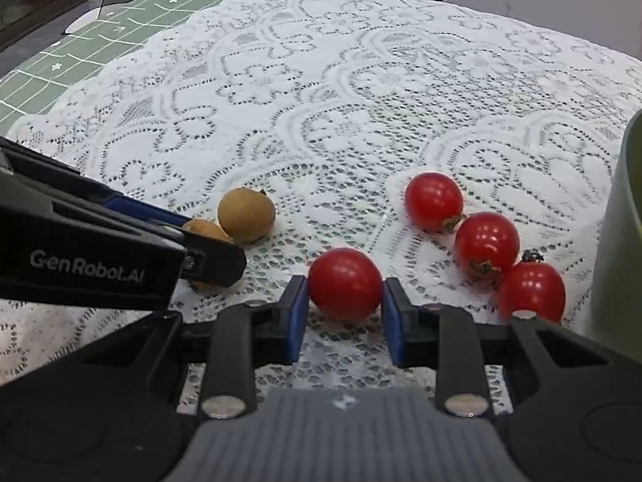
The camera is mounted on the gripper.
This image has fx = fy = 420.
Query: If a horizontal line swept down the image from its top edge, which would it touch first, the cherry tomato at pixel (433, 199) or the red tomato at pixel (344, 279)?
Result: The cherry tomato.
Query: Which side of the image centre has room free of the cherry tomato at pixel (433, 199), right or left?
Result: Left.
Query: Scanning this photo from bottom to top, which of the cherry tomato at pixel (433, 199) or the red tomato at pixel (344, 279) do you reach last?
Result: The cherry tomato.
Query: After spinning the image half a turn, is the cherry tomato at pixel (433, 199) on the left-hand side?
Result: Yes.
